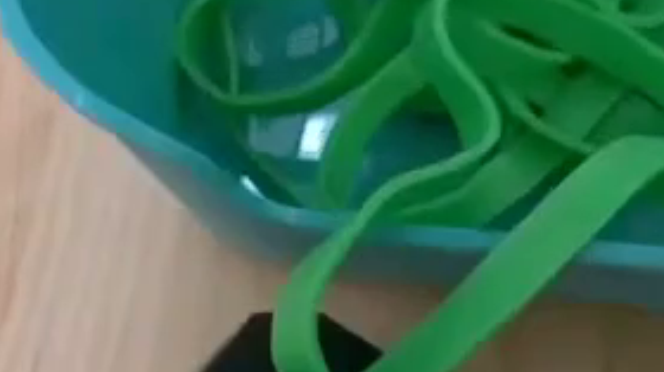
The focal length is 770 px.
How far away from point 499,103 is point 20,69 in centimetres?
9.0

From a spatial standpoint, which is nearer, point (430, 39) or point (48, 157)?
point (430, 39)

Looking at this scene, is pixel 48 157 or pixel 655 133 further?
pixel 48 157

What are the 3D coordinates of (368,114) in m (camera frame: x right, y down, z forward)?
(0.005, -0.010, 0.114)

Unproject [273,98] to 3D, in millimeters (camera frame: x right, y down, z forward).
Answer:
(-9, -14, 120)

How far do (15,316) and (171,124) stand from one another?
4.1cm

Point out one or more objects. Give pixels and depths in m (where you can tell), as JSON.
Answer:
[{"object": "green band", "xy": [496, 278]}, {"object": "teal basket", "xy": [117, 77], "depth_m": 0.103}]

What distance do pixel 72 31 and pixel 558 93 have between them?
0.212ft

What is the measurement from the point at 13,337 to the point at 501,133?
8.2 cm

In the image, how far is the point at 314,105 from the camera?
4.73 inches

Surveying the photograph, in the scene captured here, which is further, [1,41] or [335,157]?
[1,41]

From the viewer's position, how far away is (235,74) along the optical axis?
129 mm

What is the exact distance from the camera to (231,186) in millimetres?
84

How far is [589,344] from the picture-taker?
117 mm

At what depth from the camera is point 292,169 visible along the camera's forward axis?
123 millimetres

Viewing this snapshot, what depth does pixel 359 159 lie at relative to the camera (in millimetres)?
115

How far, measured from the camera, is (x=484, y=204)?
0.102 m

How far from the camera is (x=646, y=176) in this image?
0.087m
